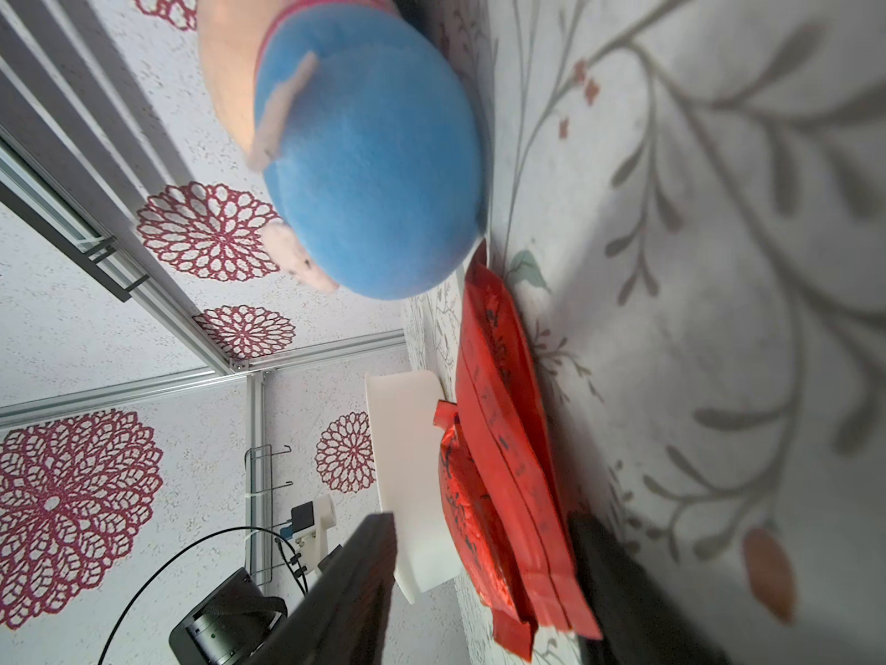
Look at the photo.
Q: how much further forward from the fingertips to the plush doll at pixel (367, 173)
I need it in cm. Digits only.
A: 4.1
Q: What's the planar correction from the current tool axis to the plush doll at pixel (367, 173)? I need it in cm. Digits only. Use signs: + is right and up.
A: (-3.1, 7.8)
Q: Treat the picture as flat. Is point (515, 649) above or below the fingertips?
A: below
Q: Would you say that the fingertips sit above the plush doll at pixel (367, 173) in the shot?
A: no
